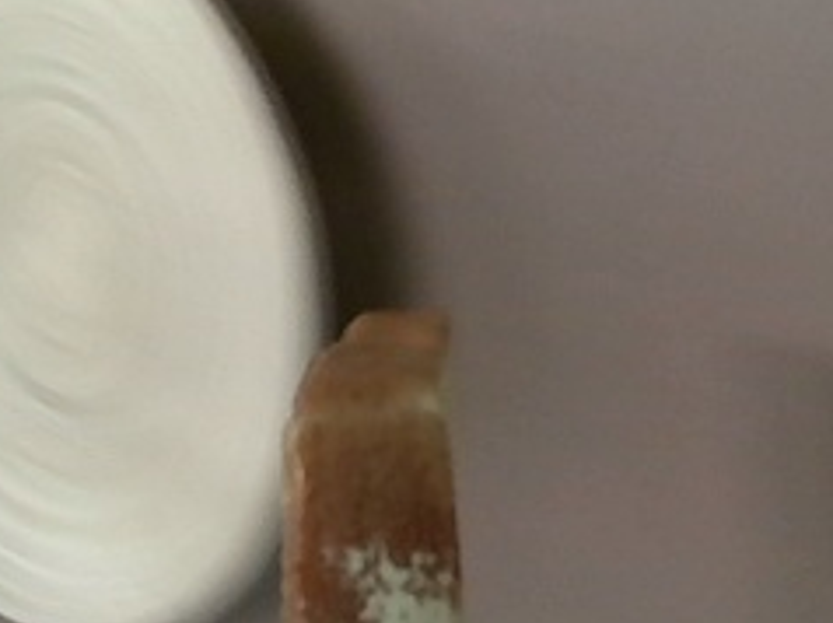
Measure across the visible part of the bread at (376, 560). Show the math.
Physical span ≈ 1.9 cm
Edge pixels: (281, 560), (460, 560)
Span in pixels = 460 - 281 = 179 px
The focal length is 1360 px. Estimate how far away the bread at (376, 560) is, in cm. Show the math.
Depth = focal length * physical span / span in pixels = 1360 * 1.9 / 179 = 14.4 cm
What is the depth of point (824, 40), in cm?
37.1
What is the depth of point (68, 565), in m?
0.545
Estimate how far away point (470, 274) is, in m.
0.450
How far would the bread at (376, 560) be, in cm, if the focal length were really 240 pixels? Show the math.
Depth = focal length * physical span / span in pixels = 240 * 1.9 / 179 = 2.5 cm
